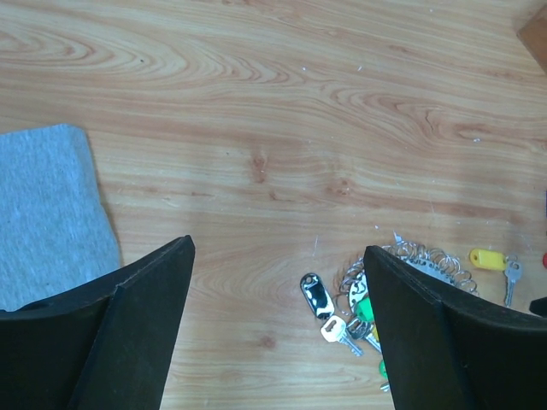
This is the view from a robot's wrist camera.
how far between the spot at column 149, row 213 and the spot at column 248, row 370
Give it in cm.
About 17.4 cm

how far between the spot at column 74, row 306 and the spot at column 417, row 79
Give it in cm.
About 40.8 cm

how far between the spot at column 344, row 207 and the spot at column 31, row 313
Give it in cm.
About 30.8 cm

What's the z-distance of the spot at column 149, row 213 from the camera, in cm?
About 30.6 cm

